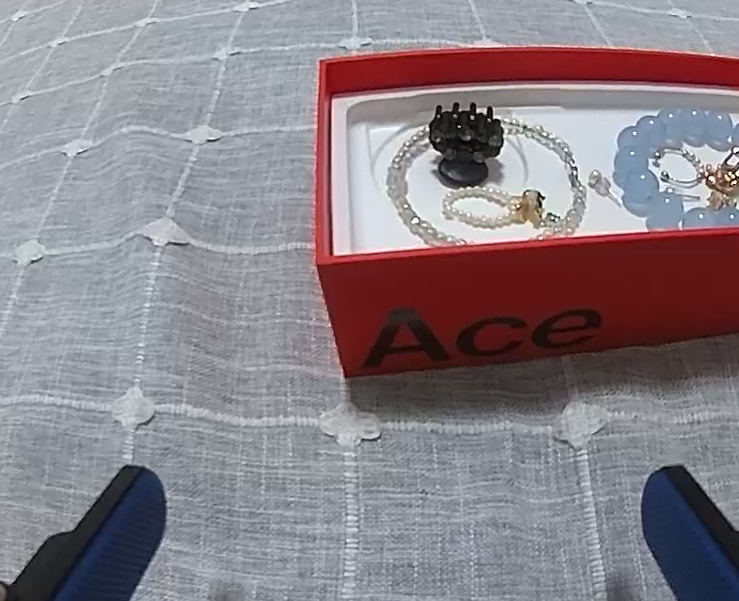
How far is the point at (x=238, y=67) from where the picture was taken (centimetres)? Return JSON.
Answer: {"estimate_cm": 28.6}
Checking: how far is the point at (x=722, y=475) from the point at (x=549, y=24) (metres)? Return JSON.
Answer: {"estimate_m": 0.261}
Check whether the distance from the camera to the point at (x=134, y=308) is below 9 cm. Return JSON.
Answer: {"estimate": false}
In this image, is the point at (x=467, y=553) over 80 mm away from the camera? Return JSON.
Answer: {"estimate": true}
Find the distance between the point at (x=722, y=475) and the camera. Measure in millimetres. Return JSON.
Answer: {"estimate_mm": 147}
